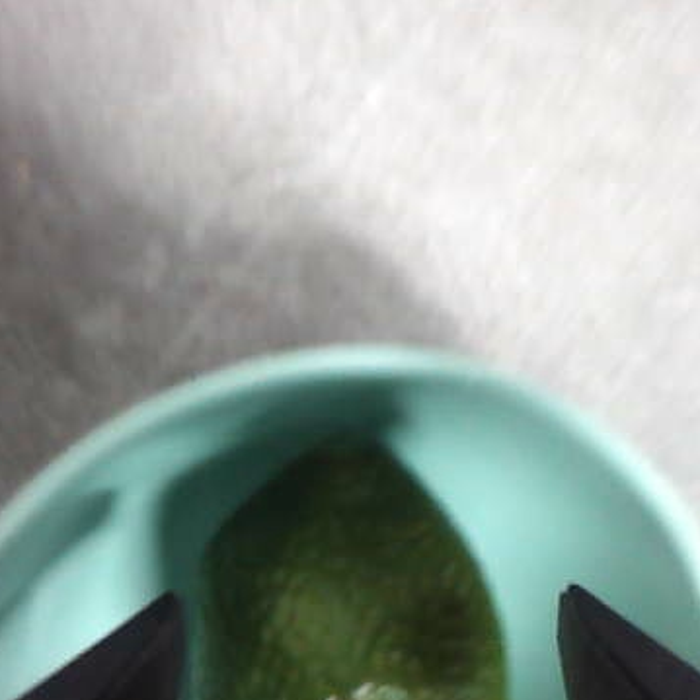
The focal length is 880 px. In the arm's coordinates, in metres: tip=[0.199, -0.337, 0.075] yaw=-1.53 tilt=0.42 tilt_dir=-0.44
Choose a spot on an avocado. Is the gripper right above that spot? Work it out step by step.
Avocado: at (348, 683)
Going straight down, the gripper lands at: (382, 615)
Error right in the image: about -0.005 m
Error up in the image: about -0.008 m
Image right, in the arm's axes = (cos(yaw), sin(yaw)) = (cos(-1.53), sin(-1.53)) = (0.041, -0.999)
Image up, in the arm's axes = (-sin(yaw), cos(yaw)) = (0.999, 0.041)
Move = error right * image right + error up * image up = -0.005 * (0.041, -0.999) + (-0.008) * (0.999, 0.041) = (-0.008, 0.005) m
New position = tip + move = (0.199, -0.337) + (-0.008, 0.005) = (0.191, -0.332) m
Distance to move = sqrt((-0.008)^2 + 0.005^2) = 0.009 m
Lined up (within 0.02 m)? 0.009 < 0.02, so yes
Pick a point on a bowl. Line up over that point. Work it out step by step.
Bowl: at (595, 521)
Going straight down, the gripper lands at: (382, 615)
Error right in the image: about 0.048 m
Error up in the image: about 0.008 m
Image right, in the arm's axes = (cos(yaw), sin(yaw)) = (cos(-1.53), sin(-1.53)) = (0.041, -0.999)
Image up, in the arm's axes = (-sin(yaw), cos(yaw)) = (0.999, 0.041)
Move = error right * image right + error up * image up = 0.048 * (0.041, -0.999) + 0.008 * (0.999, 0.041) = (0.010, -0.048) m
New position = tip + move = (0.199, -0.337) + (0.010, -0.048) = (0.209, -0.385) m
Distance to move = sqrt(0.010^2 + (-0.048)^2) = 0.049 m
Lined up already (within 0.02 m)? 0.049 >= 0.02, so no
